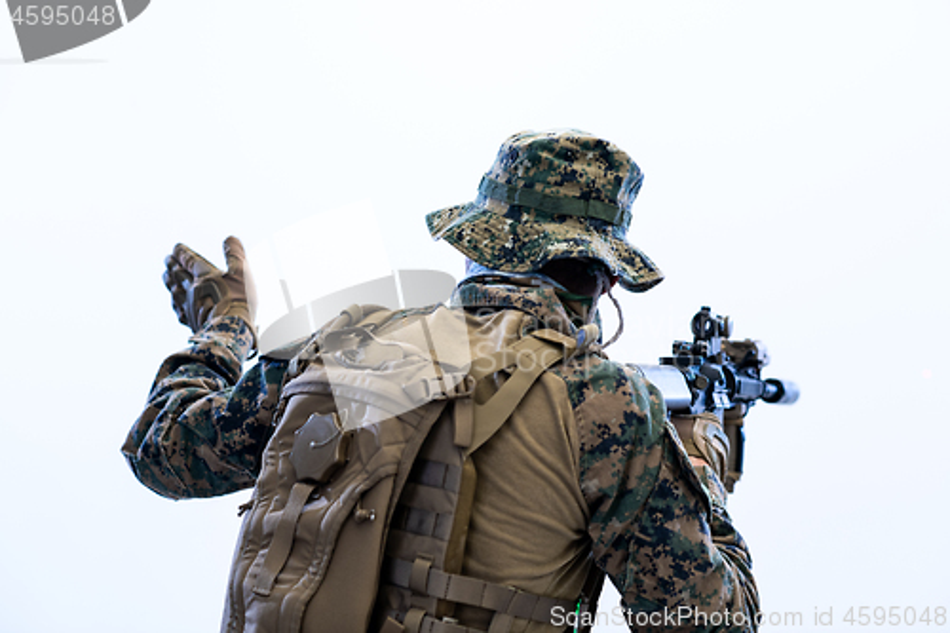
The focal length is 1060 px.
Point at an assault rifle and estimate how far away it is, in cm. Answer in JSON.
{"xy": [719, 381], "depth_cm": 160.8}
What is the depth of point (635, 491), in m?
1.034
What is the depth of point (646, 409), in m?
1.046
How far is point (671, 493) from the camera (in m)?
1.043
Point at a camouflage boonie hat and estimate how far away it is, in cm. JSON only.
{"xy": [551, 208], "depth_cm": 114.9}
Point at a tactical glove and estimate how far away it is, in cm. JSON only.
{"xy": [209, 286], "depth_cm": 142.7}
